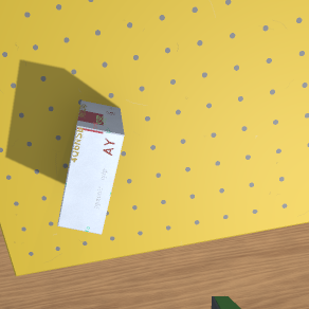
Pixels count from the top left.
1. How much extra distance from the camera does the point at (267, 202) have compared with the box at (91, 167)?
12.5 cm.
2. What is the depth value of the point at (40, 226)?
49.9 cm.
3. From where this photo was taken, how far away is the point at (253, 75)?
47.6 cm.
